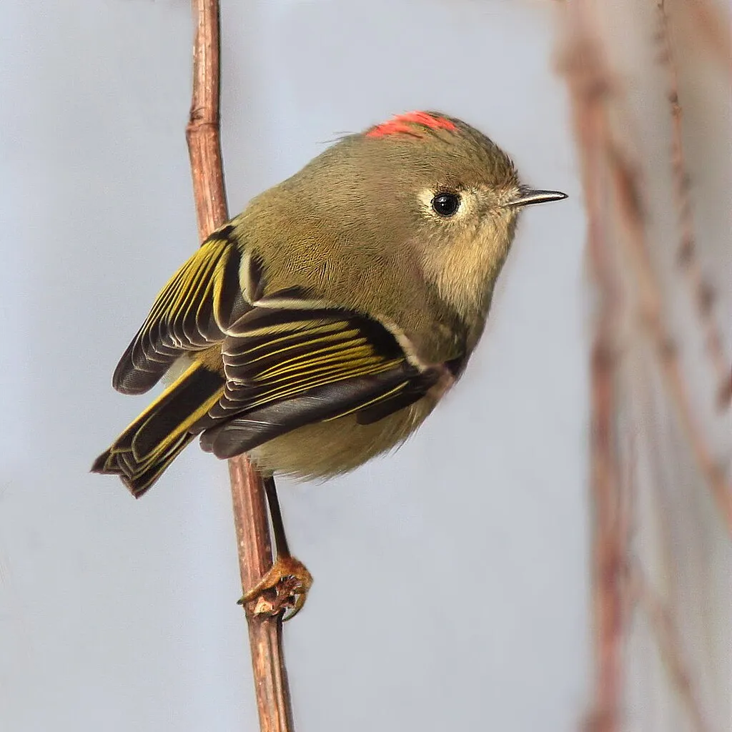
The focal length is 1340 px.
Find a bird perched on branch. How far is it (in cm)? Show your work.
Pixel: (326, 306)
Endpoints: (117, 475), (505, 156)
Size in pixels = sqrt((505 - 117)^2 + (475 - 156)^2) = 502 px
True size: about 7.3 cm
Distance = focal length * true size / size in pixels = 1340 * 7.3 / 502 = 19.5 cm
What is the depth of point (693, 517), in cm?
20.5
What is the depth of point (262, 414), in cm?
18.1
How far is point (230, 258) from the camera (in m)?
0.197
